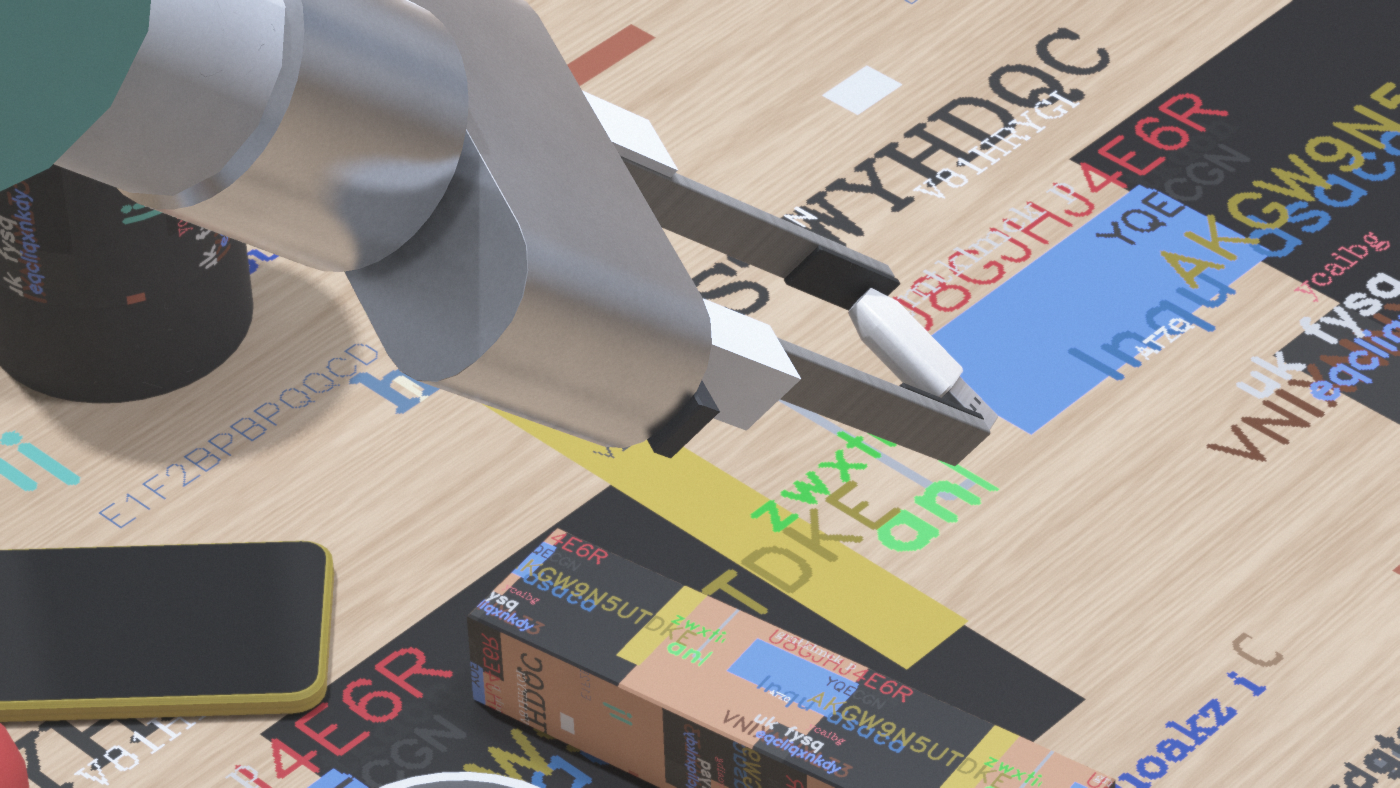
Operator: Quick one: depth of the plug at column 913, row 352?
[A] 0.93 m
[B] 1.72 m
[C] 3.19 m
[D] 0.50 m
Robot: [A] 0.93 m
Operator: Quick one: depth of pixel column 1148, row 602?
[A] 1.37 m
[B] 2.44 m
Robot: [A] 1.37 m
Operator: Quick one: depth of pixel column 857, row 442?
[A] 0.68 m
[B] 1.43 m
[C] 6.38 m
[D] 3.02 m
Robot: [B] 1.43 m
Operator: Quick one: depth of pixel column 1217, row 203?
[A] 2.56 m
[B] 1.52 m
Robot: [B] 1.52 m
